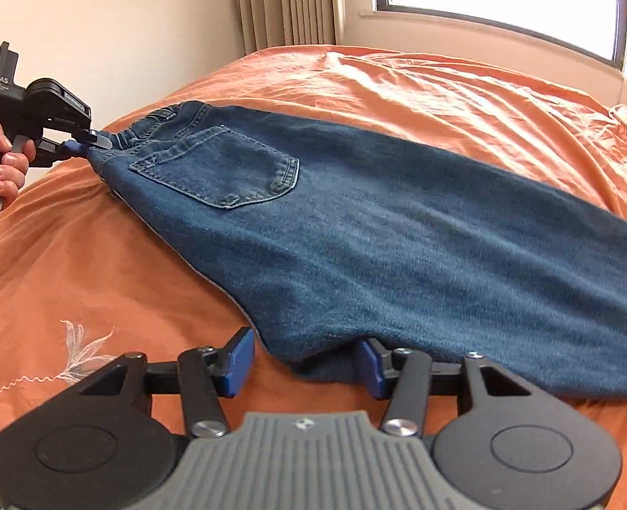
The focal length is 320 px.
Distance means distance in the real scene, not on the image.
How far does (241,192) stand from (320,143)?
10.0 centimetres

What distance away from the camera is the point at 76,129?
0.248m

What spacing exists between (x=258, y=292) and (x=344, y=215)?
0.092 meters

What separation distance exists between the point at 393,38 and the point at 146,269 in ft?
5.144

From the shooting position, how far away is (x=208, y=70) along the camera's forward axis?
125.1 cm

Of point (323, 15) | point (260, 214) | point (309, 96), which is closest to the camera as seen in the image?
point (260, 214)

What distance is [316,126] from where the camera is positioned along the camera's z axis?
1.014 feet

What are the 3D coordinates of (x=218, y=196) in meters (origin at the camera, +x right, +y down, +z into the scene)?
(-0.073, -0.045, 0.241)

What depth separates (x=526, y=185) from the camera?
0.821ft

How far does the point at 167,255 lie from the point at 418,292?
0.562 feet

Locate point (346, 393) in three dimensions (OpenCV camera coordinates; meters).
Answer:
(0.014, 0.059, 0.130)

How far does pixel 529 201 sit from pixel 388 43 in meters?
1.432

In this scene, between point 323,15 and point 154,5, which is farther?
point 323,15

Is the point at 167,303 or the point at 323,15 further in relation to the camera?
the point at 323,15

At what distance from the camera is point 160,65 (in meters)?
1.006

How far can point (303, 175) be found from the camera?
0.272 meters

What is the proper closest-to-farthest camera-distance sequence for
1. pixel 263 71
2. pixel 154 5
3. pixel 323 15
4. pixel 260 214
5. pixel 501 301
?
1. pixel 501 301
2. pixel 260 214
3. pixel 263 71
4. pixel 154 5
5. pixel 323 15

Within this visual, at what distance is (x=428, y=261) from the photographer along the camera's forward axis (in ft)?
0.674

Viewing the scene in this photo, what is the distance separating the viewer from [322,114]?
0.390 meters

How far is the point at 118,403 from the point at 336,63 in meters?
0.784

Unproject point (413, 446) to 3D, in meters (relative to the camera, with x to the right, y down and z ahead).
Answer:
(0.018, 0.035, 0.050)

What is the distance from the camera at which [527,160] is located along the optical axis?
31.9cm

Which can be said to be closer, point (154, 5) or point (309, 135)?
point (309, 135)
